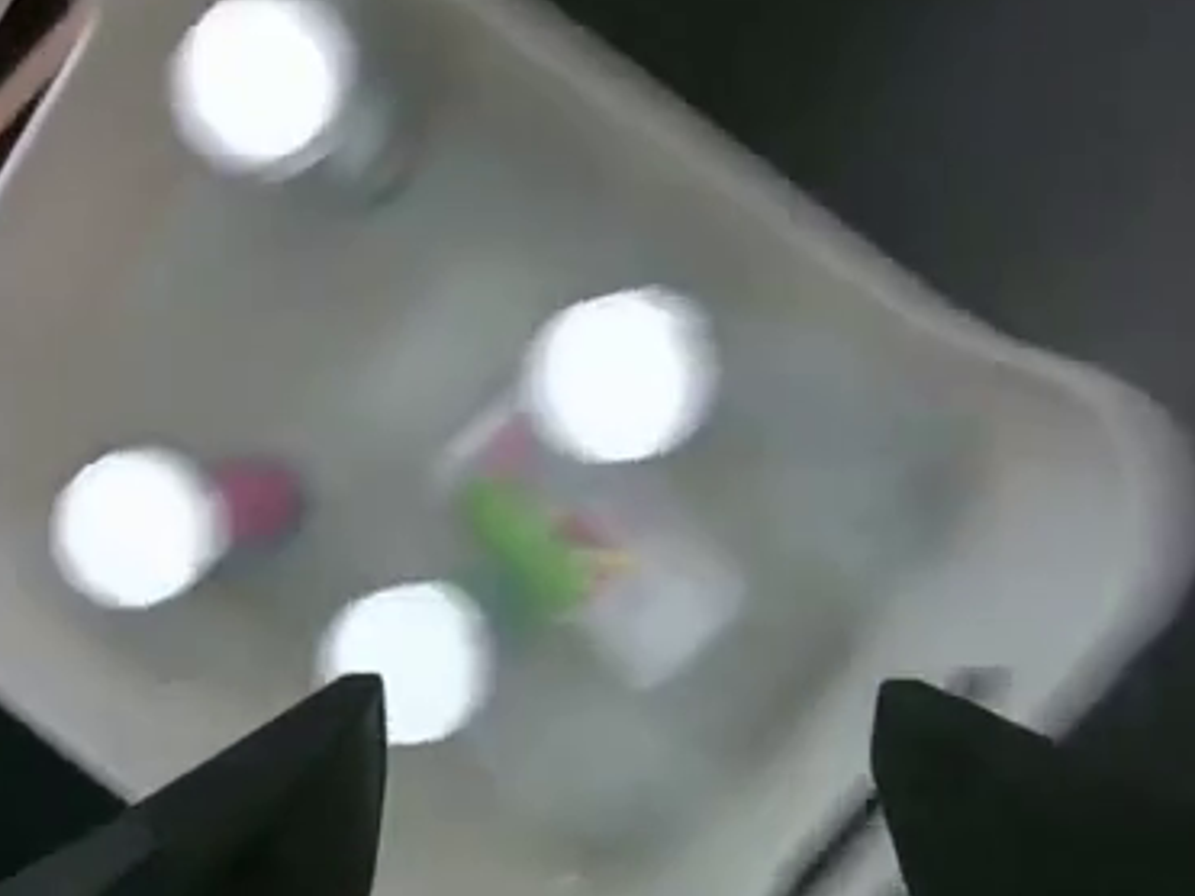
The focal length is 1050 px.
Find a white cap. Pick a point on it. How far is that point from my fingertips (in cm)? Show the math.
Where the fingertips would meet: pixel (637, 720), depth: about 11.0 cm
White cap: pixel (140, 526), depth: about 18.6 cm
Ahead = object depth - fingertip depth = 18.6 - 11.0 = 7.6 cm
Right of the fingertips: about -8.2 cm
Down from the fingertips: about -2.1 cm
Straight-line distance = sqrt(ahead^2 + right^2 + down^2) = sqrt(7.6^2 + (-8.2)^2 + (-2.1)^2) = 11.4 cm
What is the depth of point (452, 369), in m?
0.24
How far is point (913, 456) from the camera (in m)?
0.22
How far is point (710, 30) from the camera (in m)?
0.22
